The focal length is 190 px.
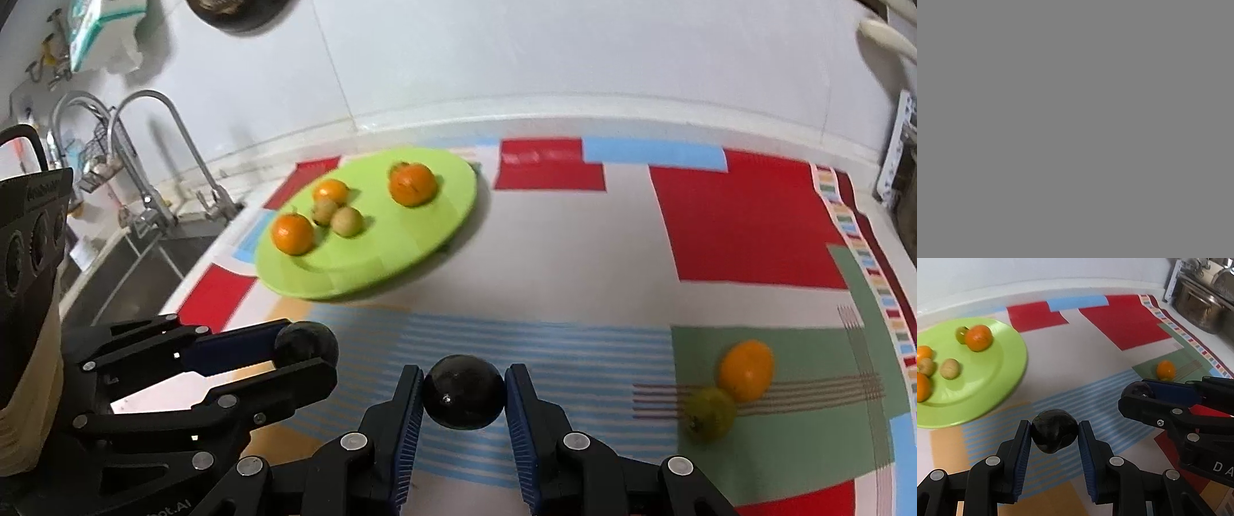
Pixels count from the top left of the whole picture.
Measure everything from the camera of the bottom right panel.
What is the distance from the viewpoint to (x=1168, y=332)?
1.317 feet

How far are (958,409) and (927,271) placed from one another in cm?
25.3

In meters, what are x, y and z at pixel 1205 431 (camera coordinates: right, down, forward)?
(0.077, 0.027, 0.090)

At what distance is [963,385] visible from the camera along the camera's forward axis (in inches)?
8.16

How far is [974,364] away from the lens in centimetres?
23.3

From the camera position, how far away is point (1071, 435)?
115 millimetres

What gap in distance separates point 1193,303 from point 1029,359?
0.507 metres

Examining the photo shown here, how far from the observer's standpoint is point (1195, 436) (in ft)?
0.276

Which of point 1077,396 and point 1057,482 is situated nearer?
point 1057,482

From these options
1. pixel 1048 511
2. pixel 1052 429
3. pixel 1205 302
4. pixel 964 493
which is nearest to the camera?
pixel 964 493

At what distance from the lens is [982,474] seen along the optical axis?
6.6 cm

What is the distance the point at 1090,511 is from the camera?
0.147m

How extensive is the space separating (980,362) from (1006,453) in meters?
0.190

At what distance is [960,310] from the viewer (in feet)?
0.916

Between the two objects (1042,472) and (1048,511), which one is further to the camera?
(1042,472)

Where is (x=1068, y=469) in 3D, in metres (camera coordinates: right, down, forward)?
(-0.006, 0.080, 0.172)

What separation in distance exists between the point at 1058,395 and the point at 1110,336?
6.76 inches
